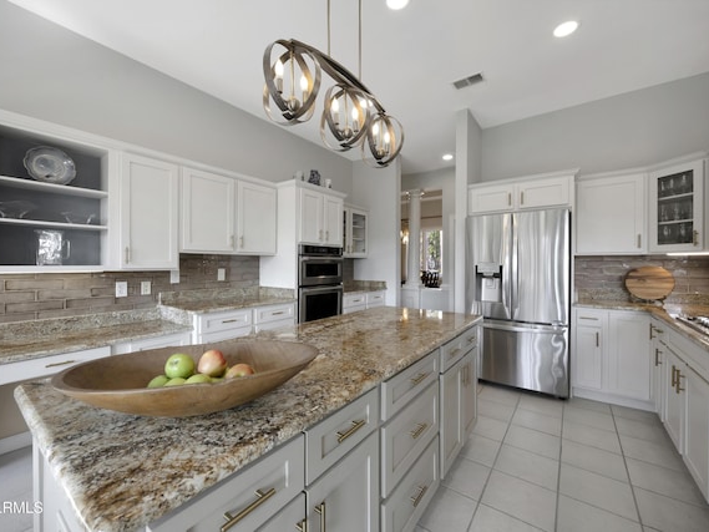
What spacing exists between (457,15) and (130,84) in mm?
2672

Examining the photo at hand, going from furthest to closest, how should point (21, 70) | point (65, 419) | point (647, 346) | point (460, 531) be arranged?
point (647, 346) > point (21, 70) > point (460, 531) > point (65, 419)

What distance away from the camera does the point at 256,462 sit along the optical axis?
704 mm

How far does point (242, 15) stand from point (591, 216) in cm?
358

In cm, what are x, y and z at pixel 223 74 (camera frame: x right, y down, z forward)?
(-122, -177, 282)

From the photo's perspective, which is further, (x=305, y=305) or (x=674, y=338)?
(x=305, y=305)

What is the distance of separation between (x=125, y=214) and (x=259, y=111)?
6.47 ft

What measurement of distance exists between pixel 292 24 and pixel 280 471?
2.75 metres

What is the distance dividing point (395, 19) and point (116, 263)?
270cm

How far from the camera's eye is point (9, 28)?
6.53ft

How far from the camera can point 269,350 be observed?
3.71 feet

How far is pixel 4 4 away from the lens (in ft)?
6.45

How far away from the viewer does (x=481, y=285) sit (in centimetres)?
343

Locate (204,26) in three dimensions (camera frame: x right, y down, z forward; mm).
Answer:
(-1116, -1772, 2261)

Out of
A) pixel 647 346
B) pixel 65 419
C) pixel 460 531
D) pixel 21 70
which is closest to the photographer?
pixel 65 419

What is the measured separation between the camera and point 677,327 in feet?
6.91

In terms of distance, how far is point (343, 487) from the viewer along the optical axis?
99cm

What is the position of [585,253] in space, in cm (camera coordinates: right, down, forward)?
(233, -13, 327)

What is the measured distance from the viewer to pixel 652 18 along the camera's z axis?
7.62ft

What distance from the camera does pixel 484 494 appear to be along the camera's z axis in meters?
1.85

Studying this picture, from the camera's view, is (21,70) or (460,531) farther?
(21,70)

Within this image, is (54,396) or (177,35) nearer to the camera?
(54,396)

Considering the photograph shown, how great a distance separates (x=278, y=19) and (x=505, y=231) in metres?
2.76
